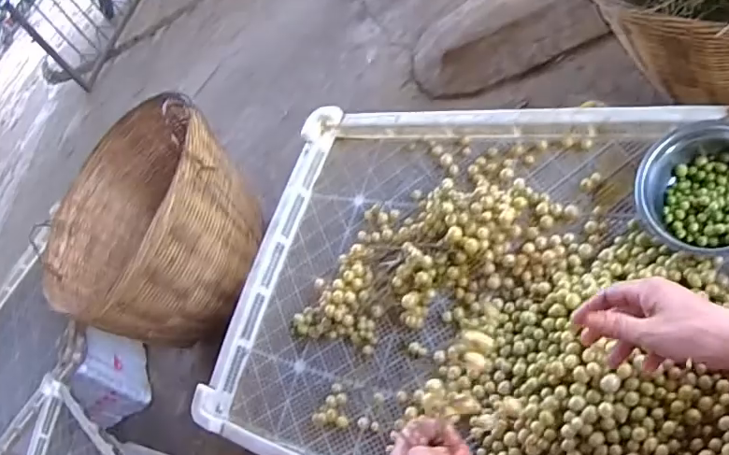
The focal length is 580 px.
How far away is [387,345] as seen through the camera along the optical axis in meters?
0.809

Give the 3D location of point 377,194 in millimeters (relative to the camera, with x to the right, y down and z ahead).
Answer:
(22, -53, 942)

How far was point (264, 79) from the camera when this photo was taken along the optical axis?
1992 millimetres

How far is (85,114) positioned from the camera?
317.3 cm

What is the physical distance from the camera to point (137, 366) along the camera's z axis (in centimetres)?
165.1

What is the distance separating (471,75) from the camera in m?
1.369

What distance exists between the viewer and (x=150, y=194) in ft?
5.454

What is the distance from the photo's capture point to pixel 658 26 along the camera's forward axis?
0.690 m

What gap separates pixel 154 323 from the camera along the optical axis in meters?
1.242

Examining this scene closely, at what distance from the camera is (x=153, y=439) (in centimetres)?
145.1

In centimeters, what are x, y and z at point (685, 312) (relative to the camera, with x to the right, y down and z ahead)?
(22.4, 6.7, 36.4)
